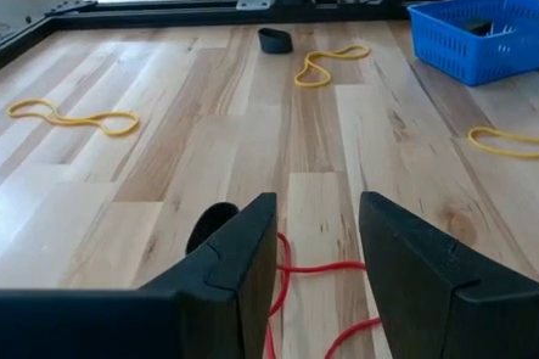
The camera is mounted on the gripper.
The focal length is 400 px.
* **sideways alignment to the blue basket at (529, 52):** Right by 23.5 centimeters
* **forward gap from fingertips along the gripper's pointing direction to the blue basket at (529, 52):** 30.8 centimeters
